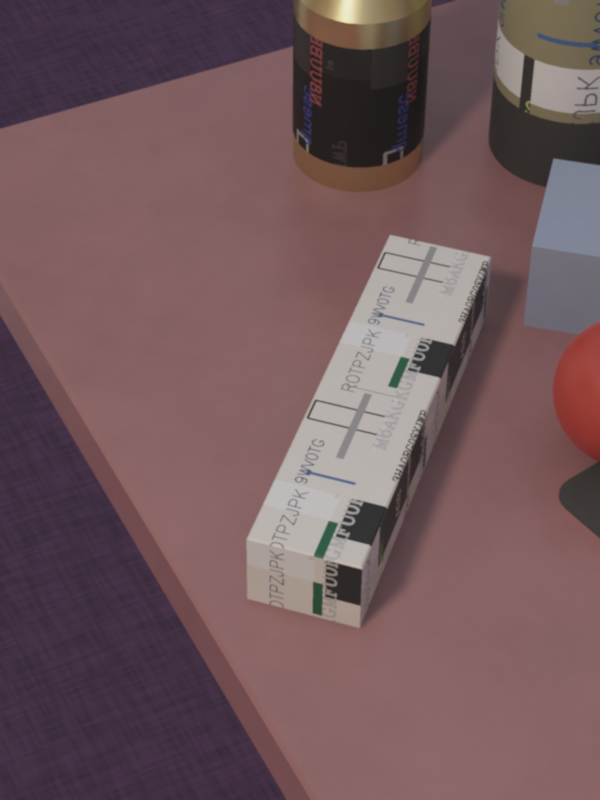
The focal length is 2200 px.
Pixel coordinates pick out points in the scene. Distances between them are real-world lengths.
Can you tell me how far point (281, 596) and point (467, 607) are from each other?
0.07m

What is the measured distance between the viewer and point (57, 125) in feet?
3.61

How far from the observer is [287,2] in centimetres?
256.1

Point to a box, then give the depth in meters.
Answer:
[368,433], 0.895 meters

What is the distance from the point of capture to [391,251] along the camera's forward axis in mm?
976

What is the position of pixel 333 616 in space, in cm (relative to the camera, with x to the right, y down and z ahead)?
(1.3, 8.6, 86.8)

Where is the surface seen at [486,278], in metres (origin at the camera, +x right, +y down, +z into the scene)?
(0.083, -0.054, 0.975)

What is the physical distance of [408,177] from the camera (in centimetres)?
107.2

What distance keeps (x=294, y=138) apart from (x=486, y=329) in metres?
0.15

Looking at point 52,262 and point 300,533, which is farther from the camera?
point 52,262

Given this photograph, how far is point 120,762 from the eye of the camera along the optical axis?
178.5 cm

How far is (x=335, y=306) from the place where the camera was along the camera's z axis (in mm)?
1005

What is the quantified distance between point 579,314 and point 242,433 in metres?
0.16

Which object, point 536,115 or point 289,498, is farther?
point 536,115

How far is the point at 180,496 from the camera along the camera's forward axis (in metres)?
0.92

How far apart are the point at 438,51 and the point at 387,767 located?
45.8 centimetres

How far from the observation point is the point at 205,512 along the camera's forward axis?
913 mm
